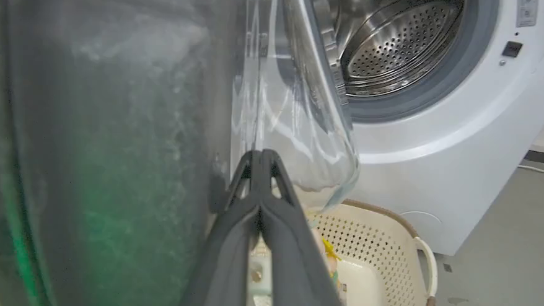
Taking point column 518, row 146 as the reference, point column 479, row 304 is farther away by 5.0 inches.
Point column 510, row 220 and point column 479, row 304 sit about 13.1 inches from each other.
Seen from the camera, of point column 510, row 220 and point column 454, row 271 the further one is point column 510, row 220.
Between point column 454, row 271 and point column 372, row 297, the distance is 8.9 inches.
